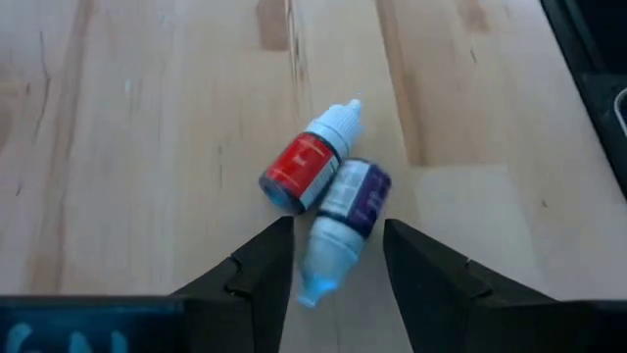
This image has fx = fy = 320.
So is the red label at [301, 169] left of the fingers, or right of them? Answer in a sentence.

The answer is left.

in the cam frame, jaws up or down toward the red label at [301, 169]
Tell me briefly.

Up, in its own frame.

